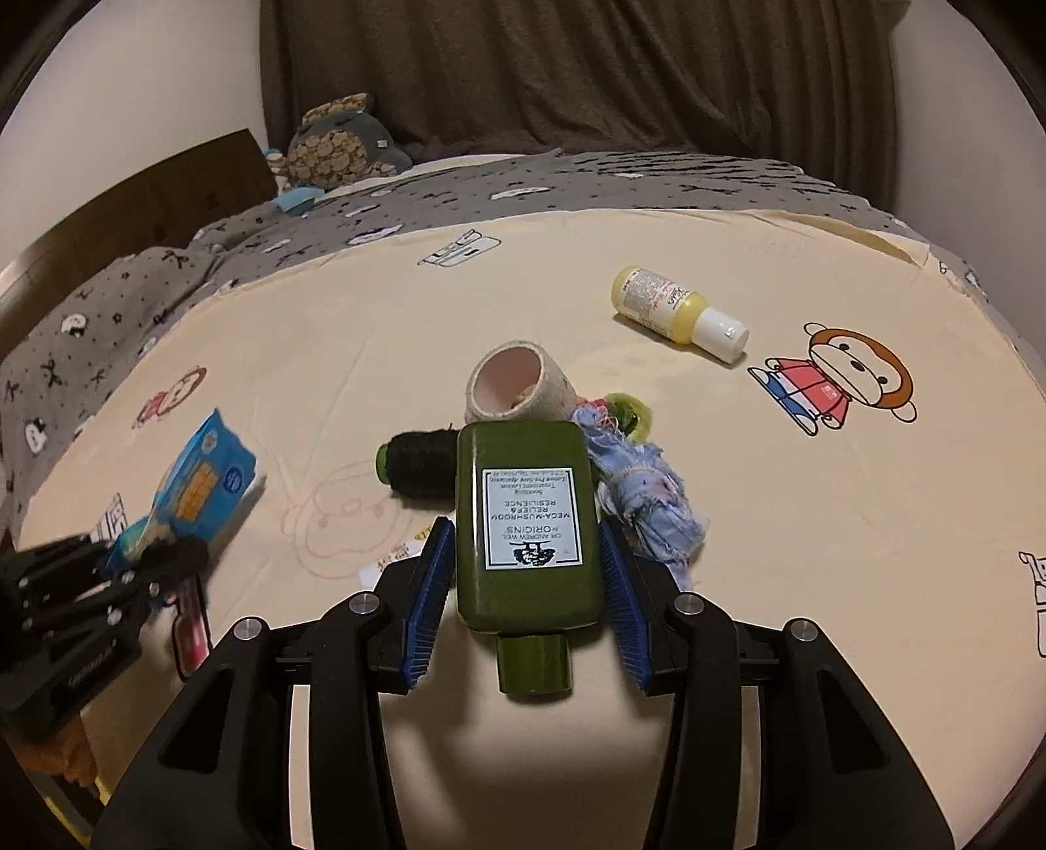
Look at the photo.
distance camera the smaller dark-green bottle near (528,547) 10.5 cm
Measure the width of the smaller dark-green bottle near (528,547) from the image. 3.8 cm
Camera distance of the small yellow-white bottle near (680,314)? 19.5 cm
